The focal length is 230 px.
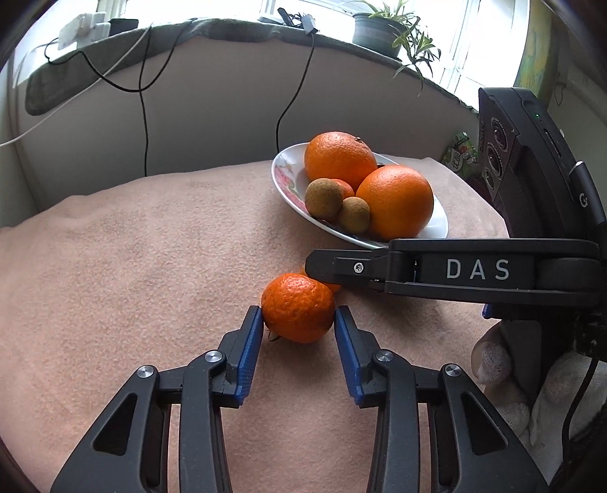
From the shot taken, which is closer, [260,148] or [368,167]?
[368,167]

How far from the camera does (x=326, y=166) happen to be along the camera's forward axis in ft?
0.63

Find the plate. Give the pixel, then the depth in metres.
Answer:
[280, 178], 0.189 metres

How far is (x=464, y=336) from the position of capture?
5.50 inches

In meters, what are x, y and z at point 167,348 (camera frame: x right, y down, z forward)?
(-0.073, 0.054, 0.107)

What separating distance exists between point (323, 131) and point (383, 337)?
416 mm

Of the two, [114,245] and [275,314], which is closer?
[275,314]

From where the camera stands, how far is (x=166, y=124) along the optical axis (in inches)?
10.74

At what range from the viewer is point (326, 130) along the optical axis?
0.43m

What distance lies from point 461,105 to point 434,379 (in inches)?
34.37

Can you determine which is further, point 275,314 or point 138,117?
point 138,117

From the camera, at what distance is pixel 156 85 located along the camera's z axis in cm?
22.1

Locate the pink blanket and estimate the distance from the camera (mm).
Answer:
(132, 266), 136 mm

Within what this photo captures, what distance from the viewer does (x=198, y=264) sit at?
0.15 m

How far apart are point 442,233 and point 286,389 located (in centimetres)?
17.7

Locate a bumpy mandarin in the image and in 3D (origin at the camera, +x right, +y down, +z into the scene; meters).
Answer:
[297, 313], at (0.000, 0.028, 0.106)

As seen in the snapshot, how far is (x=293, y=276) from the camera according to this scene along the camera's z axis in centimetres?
11.9

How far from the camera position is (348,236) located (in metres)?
0.15

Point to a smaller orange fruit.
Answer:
[330,286]

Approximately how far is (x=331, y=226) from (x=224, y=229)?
0.267 feet

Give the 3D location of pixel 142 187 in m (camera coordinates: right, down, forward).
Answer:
(-0.160, -0.067, 0.193)
